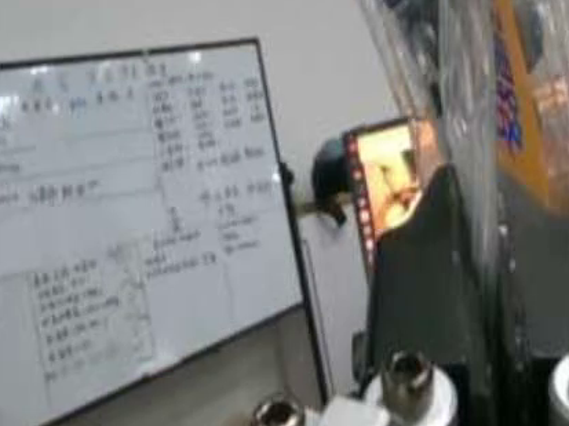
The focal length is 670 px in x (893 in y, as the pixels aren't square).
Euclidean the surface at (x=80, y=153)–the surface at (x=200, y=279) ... 0.56 m
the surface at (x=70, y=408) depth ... 2.39 m
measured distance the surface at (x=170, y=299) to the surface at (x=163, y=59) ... 0.69 m
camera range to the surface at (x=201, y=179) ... 2.72 m
